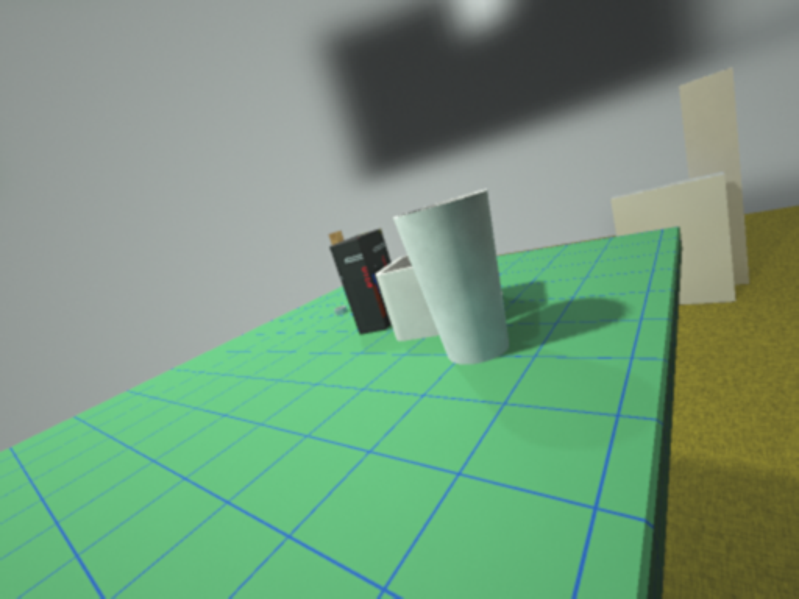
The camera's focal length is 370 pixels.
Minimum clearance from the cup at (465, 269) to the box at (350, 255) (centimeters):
10.2
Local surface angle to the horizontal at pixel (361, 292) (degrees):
90
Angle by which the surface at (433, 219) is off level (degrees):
85
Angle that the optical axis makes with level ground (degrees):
13
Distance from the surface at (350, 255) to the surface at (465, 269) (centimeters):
17.1
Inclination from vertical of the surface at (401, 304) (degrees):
0
